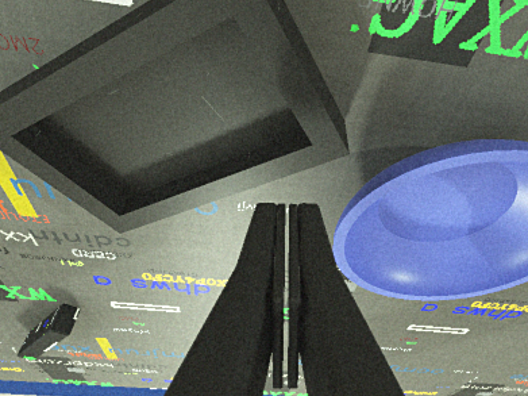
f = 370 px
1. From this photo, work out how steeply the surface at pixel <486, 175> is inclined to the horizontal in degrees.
0
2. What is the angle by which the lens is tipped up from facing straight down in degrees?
50
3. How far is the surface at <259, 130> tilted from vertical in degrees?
90
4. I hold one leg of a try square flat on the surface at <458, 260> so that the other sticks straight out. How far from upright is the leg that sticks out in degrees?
41
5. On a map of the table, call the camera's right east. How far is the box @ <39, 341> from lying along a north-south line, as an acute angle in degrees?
38
